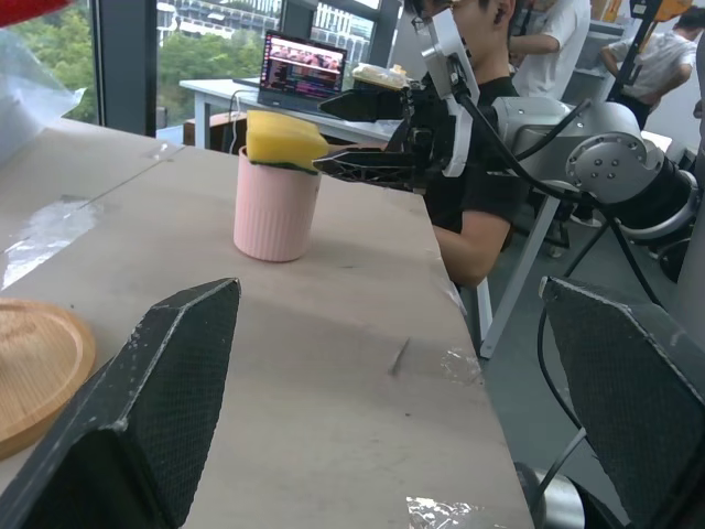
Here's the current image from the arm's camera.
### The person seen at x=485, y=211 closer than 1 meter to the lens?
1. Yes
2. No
1. Yes

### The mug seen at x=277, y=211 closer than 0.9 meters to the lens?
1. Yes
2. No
1. Yes

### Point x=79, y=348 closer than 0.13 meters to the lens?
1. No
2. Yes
1. No

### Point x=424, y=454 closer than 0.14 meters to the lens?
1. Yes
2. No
2. No

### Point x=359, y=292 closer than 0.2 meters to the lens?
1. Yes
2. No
2. No

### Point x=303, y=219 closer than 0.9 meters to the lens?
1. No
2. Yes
2. Yes

